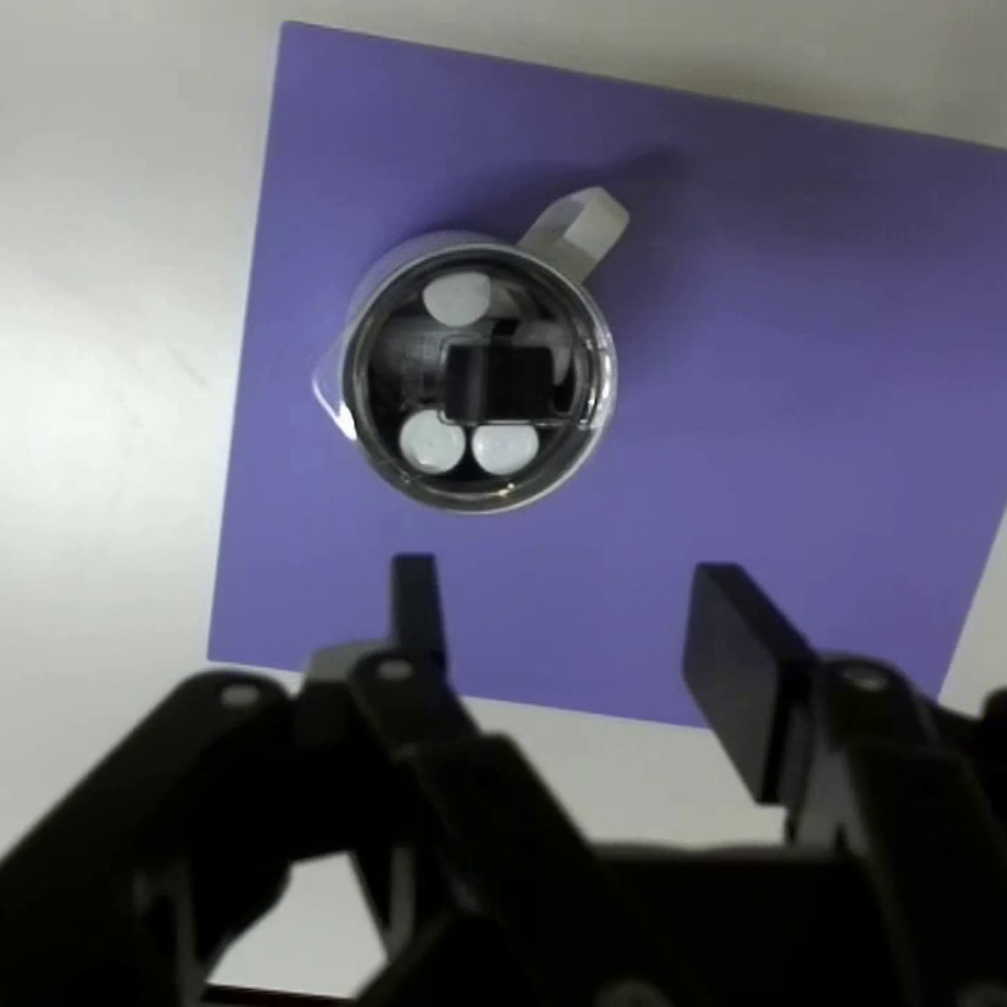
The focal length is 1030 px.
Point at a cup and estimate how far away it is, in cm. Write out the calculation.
Location: (375, 389)
Endpoints: (326, 411), (610, 332)
Apparent span = sqrt((610 - 326)^2 + (411 - 332)^2) = 295 px
Physical span ≈ 9.0 cm
Depth = focal length * physical span / apparent span = 1030 * 9.0 / 295 = 31.4 cm
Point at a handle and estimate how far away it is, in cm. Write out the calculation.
Location: (581, 225)
Endpoints: (551, 263), (609, 193)
Apparent span = sqrt((609 - 551)^2 + (263 - 193)^2) = 91 px
Physical span ≈ 2.9 cm
Depth = focal length * physical span / apparent span = 1030 * 2.9 / 91 = 32.8 cm
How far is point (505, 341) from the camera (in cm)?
32.5
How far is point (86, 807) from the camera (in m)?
0.10
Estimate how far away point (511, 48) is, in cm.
37.9
